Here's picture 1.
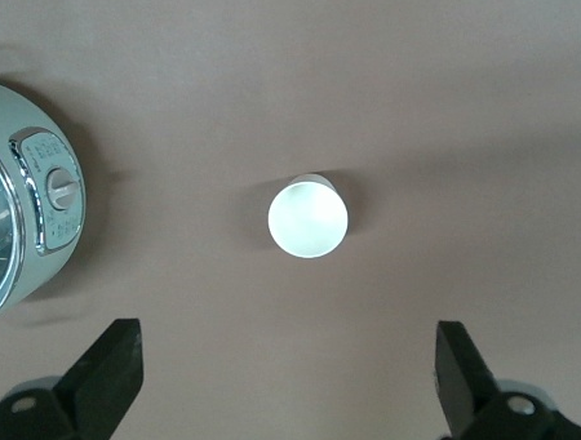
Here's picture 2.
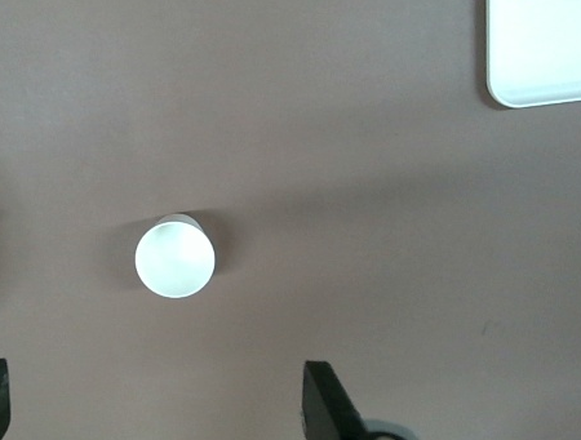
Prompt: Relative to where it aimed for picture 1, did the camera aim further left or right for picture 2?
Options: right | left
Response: right

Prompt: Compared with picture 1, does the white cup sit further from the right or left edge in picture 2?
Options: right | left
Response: right

